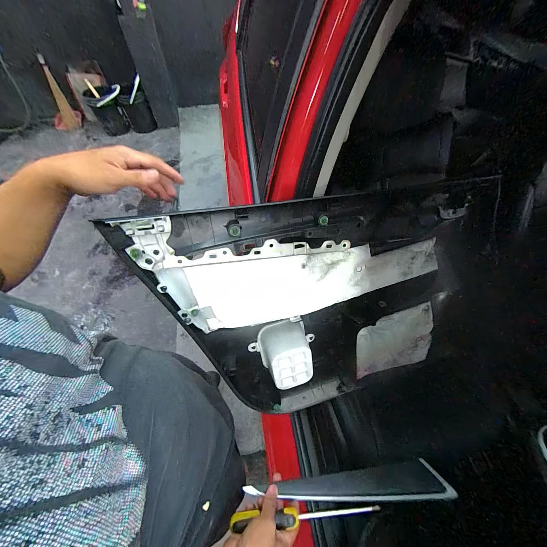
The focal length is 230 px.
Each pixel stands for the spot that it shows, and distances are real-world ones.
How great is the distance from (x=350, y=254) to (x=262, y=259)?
193mm

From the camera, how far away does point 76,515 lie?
16.3 centimetres

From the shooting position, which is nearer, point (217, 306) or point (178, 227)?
point (178, 227)

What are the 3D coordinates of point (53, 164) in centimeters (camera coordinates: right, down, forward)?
(-29.1, -14.4, 30.7)

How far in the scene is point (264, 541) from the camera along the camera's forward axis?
1.128 feet

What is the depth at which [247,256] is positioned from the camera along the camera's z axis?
1.481 feet

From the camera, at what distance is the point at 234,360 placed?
60.1 centimetres

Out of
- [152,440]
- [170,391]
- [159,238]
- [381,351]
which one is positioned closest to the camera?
[152,440]

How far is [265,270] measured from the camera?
18.71 inches

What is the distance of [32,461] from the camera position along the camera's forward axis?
0.541 ft

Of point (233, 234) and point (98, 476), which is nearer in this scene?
point (98, 476)

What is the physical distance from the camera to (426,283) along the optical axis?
2.081 ft

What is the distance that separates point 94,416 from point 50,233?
11.98 inches

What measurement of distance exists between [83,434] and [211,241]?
1.012 feet

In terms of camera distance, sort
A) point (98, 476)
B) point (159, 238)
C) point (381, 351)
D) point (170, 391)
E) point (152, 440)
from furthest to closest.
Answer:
point (381, 351)
point (159, 238)
point (170, 391)
point (152, 440)
point (98, 476)

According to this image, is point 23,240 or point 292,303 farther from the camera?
point 292,303

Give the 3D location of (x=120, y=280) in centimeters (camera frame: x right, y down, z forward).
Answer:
(-114.1, 5.3, 173.1)

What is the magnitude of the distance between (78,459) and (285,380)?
44.5 centimetres

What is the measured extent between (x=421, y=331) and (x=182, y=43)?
0.801m

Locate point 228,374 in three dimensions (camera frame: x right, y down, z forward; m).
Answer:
(-0.116, 0.261, 0.601)

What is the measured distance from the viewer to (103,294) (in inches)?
65.17

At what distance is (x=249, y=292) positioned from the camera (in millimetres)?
491

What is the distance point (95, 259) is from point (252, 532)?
2.103 metres
